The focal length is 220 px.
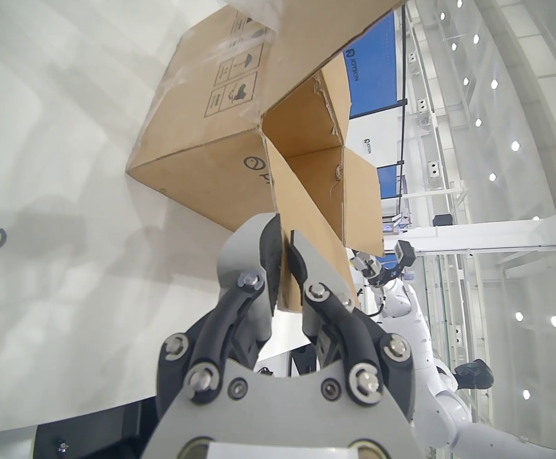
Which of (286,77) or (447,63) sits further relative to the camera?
(447,63)

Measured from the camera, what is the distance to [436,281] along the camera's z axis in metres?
6.27

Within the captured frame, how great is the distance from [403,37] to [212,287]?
2.85m

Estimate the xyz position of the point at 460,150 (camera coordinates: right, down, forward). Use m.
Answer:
(4.869, -2.112, 5.585)

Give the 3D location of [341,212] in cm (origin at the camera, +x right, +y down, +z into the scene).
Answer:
(12.0, -3.2, 41.2)

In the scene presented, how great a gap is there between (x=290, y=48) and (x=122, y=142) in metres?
0.19

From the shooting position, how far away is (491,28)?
4303 mm

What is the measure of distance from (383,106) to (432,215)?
441.2 centimetres

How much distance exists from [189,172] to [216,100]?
0.07 m

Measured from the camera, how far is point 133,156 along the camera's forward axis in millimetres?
230

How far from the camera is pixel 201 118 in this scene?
0.622 feet

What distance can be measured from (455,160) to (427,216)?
1.65m

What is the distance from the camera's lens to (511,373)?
447.3cm

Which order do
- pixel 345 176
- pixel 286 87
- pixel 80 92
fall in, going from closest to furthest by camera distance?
pixel 286 87
pixel 80 92
pixel 345 176

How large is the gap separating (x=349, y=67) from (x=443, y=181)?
16.476 ft

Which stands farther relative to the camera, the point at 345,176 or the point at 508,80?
the point at 508,80

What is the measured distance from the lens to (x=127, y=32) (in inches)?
9.26

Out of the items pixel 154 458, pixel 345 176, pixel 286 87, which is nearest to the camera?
pixel 154 458

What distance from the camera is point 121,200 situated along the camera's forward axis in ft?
0.73

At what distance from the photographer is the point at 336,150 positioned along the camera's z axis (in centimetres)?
46.8

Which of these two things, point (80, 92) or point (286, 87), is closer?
point (286, 87)

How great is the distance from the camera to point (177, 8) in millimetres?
299

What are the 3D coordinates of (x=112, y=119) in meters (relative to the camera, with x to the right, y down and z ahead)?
(-0.167, -0.110, 0.220)
